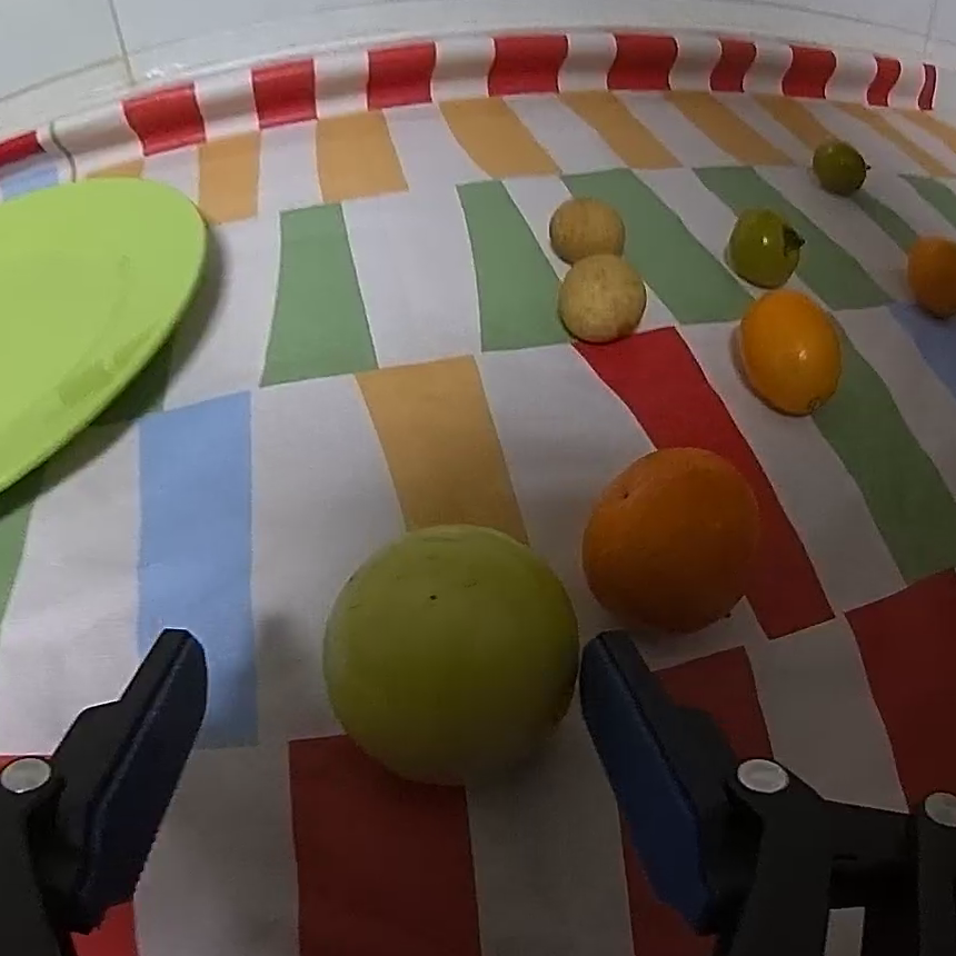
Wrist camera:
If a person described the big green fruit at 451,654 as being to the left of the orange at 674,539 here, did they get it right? yes
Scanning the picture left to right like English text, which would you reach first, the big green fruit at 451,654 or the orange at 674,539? the big green fruit
